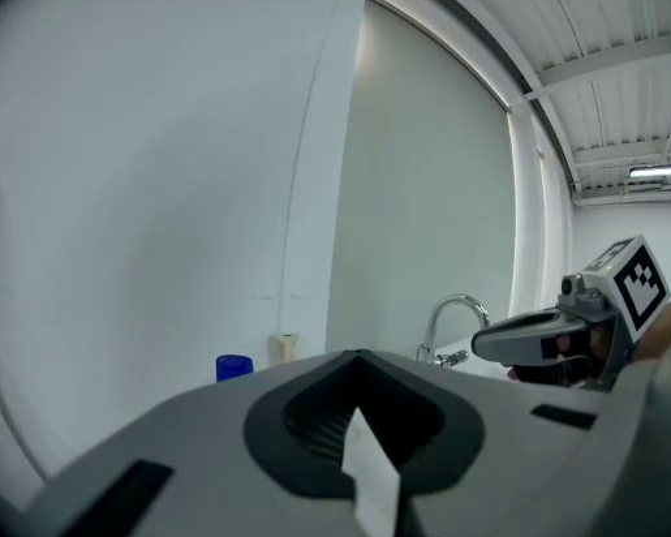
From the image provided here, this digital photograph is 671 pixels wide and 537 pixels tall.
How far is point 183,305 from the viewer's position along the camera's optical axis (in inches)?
11.58

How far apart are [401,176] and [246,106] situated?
0.513m

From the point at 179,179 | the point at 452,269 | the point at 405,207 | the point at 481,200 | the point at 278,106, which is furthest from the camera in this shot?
the point at 481,200

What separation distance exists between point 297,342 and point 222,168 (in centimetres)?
34.8

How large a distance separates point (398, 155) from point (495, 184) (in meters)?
0.820

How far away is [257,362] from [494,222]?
127.8cm

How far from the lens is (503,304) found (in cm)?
103.9

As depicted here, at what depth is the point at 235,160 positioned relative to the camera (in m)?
0.305

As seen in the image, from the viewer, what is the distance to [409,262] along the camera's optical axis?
0.650m

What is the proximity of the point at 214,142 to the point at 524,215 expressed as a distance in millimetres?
1772

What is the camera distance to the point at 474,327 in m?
0.885

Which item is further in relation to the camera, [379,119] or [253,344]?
[379,119]

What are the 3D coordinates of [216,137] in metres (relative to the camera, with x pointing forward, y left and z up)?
(0.286, 0.218, 0.231)

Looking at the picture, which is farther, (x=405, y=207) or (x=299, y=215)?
(x=405, y=207)

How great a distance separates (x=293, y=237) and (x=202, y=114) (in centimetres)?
29.7

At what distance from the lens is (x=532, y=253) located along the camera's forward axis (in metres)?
1.002

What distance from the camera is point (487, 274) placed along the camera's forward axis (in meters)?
0.905

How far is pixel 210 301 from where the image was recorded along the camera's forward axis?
1.024 feet

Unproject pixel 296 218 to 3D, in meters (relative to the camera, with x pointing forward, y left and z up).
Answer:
(0.357, 0.073, 0.093)

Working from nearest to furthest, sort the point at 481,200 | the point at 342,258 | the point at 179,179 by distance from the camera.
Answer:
the point at 179,179
the point at 342,258
the point at 481,200

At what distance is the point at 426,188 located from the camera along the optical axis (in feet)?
2.171

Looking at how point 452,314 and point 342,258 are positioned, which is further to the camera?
point 452,314

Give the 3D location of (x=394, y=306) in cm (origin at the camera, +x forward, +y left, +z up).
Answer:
(63.7, -19.5, -13.1)
